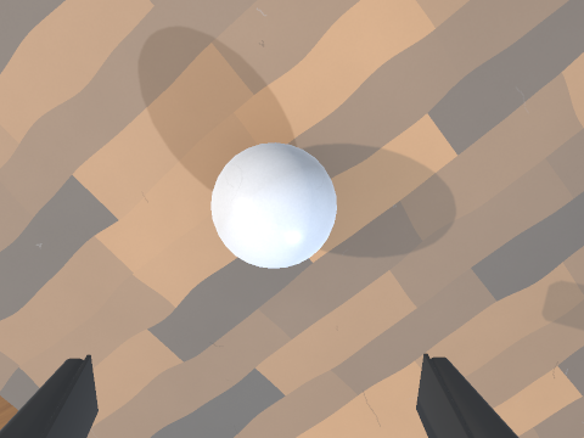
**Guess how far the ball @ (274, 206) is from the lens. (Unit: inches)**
Depth: 5.7 inches.

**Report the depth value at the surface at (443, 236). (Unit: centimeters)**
I'd estimate 19.5 centimeters.

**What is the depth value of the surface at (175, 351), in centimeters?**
Estimated at 20.8 centimeters.

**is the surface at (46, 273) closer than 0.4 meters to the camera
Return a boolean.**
True

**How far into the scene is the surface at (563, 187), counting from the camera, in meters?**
Looks like 0.190 meters.

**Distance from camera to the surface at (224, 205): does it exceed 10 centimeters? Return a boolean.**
True

